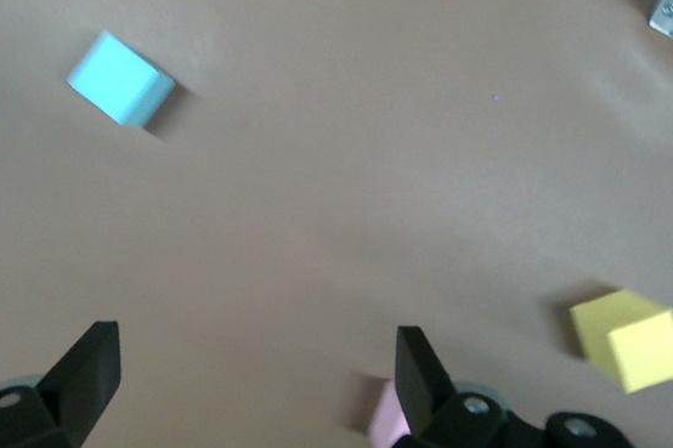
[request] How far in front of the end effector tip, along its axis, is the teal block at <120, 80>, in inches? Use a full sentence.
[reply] The fingertips would come level with the teal block at <120, 80> after a forward move of 11in.
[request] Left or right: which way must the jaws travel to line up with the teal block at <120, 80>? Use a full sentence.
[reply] For alignment with the teal block at <120, 80>, the direction of travel is left.
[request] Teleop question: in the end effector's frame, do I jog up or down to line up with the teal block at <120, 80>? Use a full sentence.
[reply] To aim directly at the teal block at <120, 80>, the end effector must shift, in its own frame, up.
